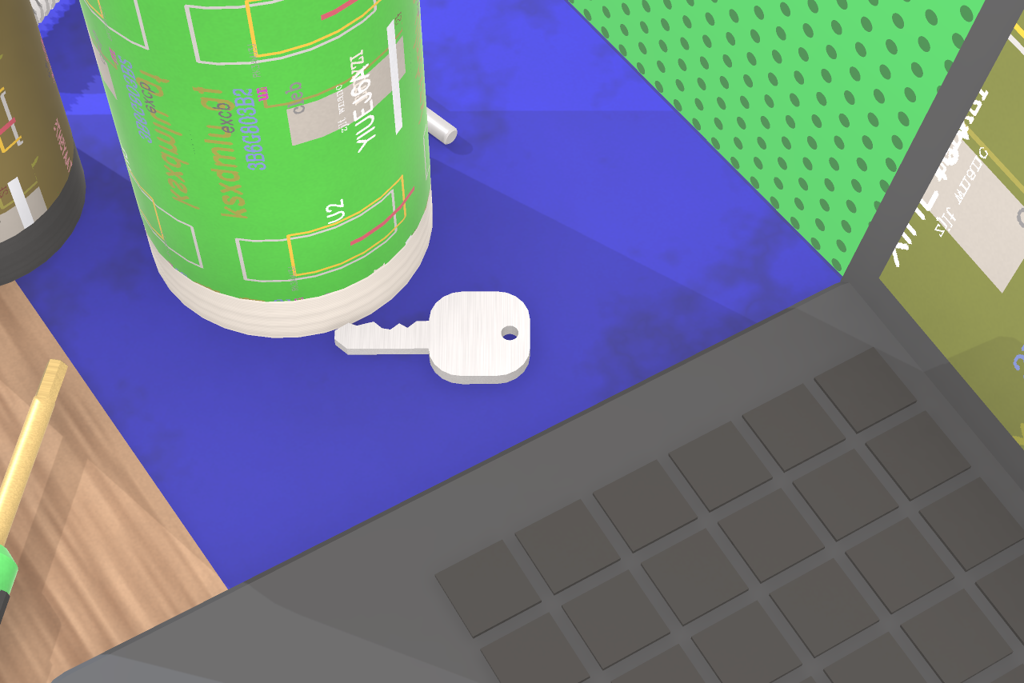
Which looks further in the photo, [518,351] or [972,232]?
[518,351]

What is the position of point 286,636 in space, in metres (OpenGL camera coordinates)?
(-0.045, -0.060, -0.368)

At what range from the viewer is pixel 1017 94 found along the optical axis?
13.97 inches

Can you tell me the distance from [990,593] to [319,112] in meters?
0.167

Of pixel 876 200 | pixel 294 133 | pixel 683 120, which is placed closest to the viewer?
pixel 294 133

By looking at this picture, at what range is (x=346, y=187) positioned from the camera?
15.14 inches

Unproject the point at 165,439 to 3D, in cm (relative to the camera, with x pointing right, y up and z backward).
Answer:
(-7.8, -2.2, -40.8)

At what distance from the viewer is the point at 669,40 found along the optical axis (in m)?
0.934

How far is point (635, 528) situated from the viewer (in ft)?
1.248

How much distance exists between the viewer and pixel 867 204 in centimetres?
85.2

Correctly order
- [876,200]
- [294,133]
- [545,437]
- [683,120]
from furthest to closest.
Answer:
[876,200] → [683,120] → [545,437] → [294,133]

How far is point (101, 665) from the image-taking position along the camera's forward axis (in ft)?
1.197

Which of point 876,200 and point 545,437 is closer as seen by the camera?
point 545,437

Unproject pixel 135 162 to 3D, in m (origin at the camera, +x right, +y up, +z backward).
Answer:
(-0.080, 0.038, -0.389)

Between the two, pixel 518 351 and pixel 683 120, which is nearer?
pixel 518 351

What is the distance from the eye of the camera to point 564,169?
17.72 inches

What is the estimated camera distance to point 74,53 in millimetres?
471

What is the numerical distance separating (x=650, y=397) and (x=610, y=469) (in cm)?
2.0

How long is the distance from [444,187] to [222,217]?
0.077 metres

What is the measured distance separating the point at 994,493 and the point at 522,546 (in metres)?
0.101

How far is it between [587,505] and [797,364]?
5.9cm

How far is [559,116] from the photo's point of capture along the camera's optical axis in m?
0.459

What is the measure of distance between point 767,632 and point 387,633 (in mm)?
77
